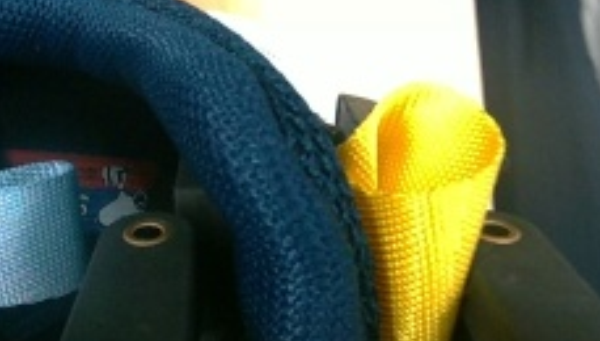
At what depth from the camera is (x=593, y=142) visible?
35.4cm

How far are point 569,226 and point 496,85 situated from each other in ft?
0.311

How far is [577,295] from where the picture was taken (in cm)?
7.1

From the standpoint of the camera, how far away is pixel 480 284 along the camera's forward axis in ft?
0.243

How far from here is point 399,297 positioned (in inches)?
3.08

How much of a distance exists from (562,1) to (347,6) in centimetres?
14.1

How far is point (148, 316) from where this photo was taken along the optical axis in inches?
2.49

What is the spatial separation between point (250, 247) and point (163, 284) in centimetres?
1.2

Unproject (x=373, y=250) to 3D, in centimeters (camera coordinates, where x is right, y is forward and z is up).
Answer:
(1.0, 7.9, -1.1)

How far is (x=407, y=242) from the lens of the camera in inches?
3.00

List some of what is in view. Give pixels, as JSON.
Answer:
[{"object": "navy mesh collar", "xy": [244, 174]}]

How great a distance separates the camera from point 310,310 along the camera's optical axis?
69mm

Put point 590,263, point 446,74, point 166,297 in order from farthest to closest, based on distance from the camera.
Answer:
point 590,263, point 446,74, point 166,297

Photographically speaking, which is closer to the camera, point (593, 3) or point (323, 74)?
point (323, 74)

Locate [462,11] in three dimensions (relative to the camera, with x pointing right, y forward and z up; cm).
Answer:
(8.8, 31.7, 8.7)

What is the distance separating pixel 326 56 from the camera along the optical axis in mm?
320

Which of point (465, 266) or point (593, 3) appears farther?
point (593, 3)

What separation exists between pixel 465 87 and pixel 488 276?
10.24 inches
